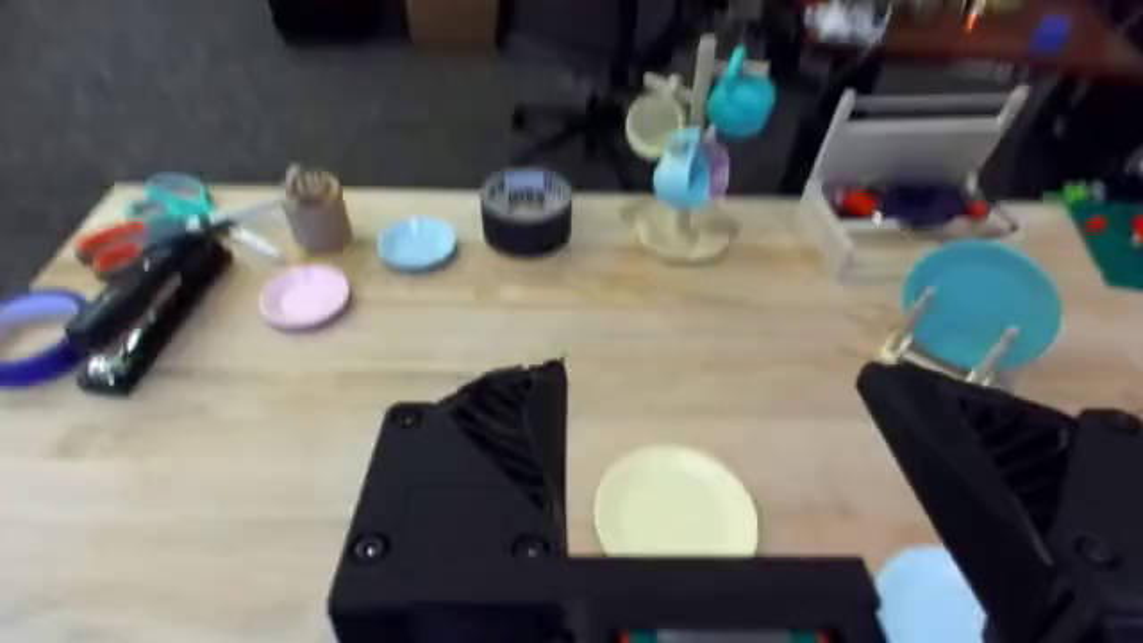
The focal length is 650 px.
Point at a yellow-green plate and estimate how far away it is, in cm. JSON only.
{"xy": [675, 501], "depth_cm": 47.4}
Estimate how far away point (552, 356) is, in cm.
57.0
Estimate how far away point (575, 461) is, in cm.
49.7
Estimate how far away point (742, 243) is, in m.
0.688
